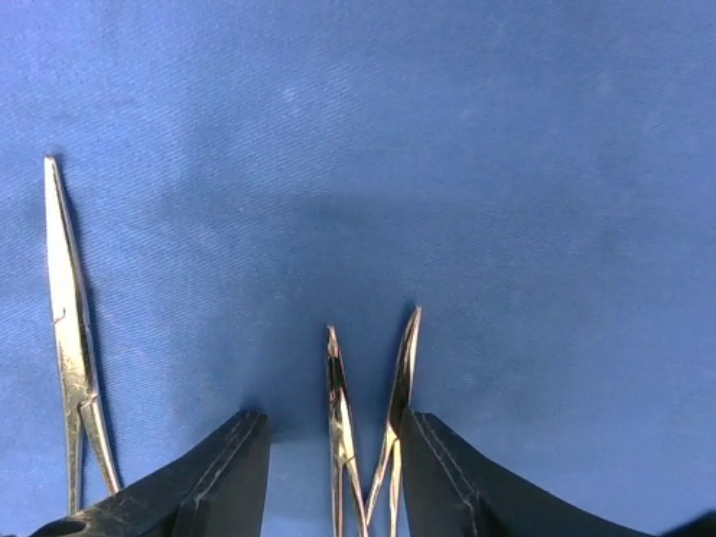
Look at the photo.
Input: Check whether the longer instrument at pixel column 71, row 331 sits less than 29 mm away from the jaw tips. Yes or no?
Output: no
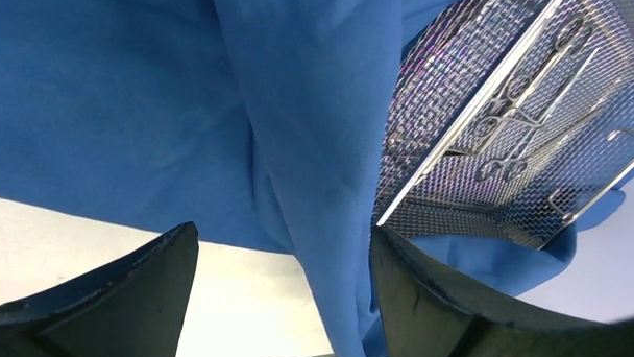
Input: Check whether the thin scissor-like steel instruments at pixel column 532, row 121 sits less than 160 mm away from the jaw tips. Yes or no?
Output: no
